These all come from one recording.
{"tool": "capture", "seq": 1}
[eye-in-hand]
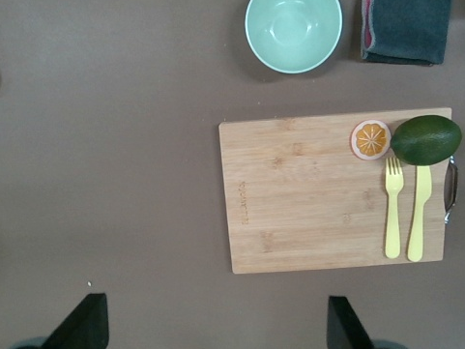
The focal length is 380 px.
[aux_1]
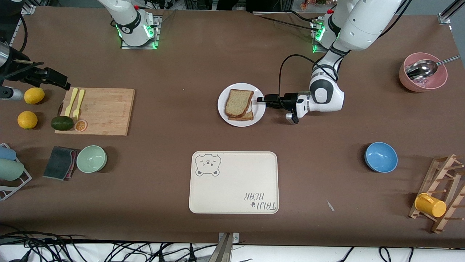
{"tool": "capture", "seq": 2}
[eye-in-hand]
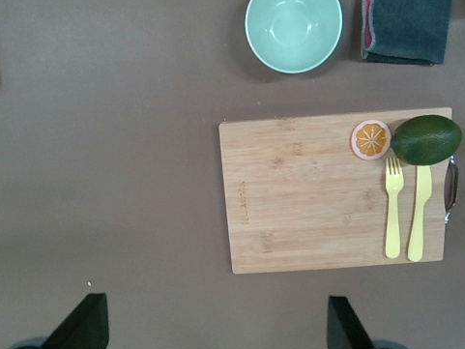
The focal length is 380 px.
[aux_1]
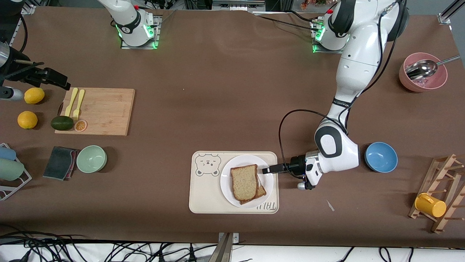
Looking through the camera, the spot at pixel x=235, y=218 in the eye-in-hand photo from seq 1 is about 56.9 centimeters away.
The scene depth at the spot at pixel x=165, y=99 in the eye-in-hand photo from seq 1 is 54.3 centimeters.
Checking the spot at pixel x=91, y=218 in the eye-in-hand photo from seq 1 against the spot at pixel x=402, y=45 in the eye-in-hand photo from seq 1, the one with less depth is the spot at pixel x=402, y=45 in the eye-in-hand photo from seq 1.
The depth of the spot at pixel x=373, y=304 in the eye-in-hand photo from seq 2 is 60.6 centimeters.
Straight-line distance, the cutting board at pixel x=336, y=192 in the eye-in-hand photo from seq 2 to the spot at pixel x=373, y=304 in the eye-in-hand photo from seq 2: 21.0 centimeters.
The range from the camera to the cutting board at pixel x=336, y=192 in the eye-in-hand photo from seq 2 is 55.0 centimeters.
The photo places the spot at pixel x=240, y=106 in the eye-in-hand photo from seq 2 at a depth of 53.8 centimeters.
